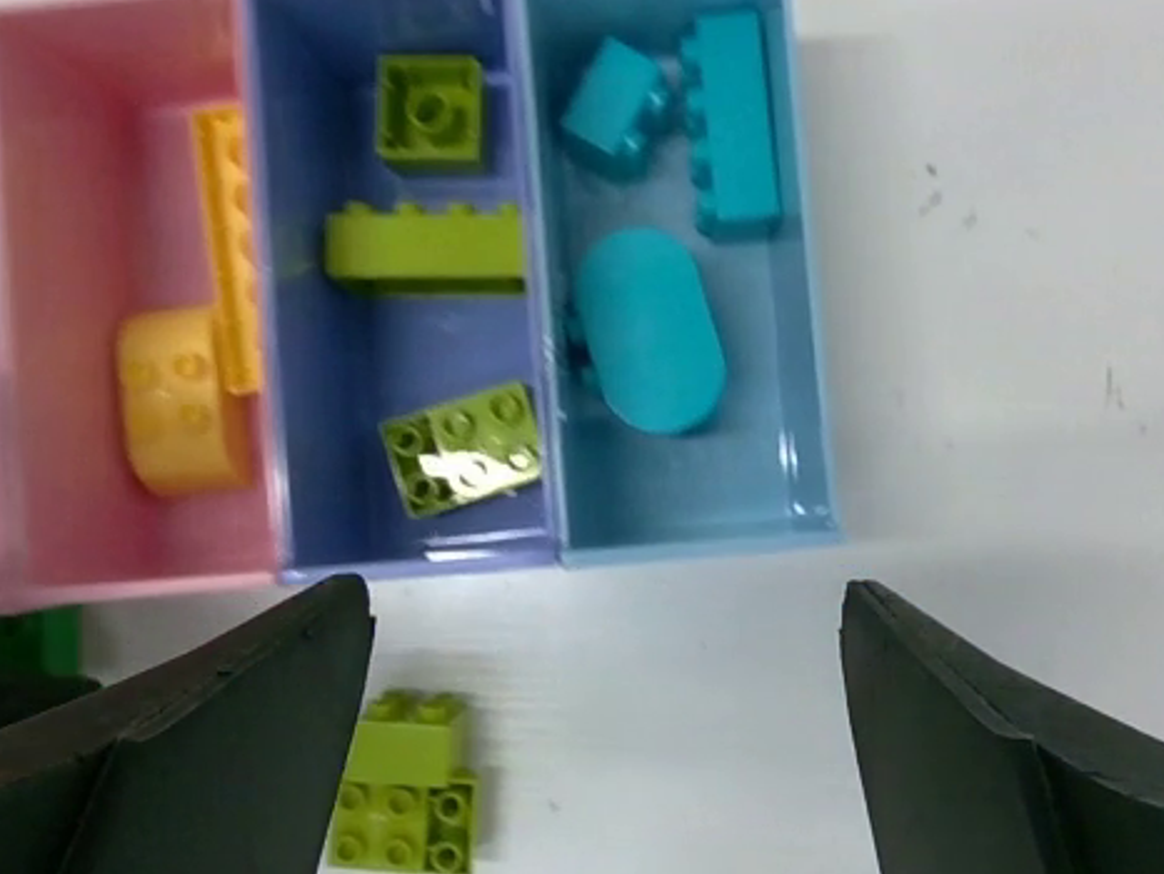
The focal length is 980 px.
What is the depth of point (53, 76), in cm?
29.2
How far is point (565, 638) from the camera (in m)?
0.33
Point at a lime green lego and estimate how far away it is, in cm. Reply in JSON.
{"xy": [430, 96], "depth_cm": 31.1}
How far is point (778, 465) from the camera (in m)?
0.32
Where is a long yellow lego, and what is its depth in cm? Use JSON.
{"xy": [221, 123], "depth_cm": 32.4}
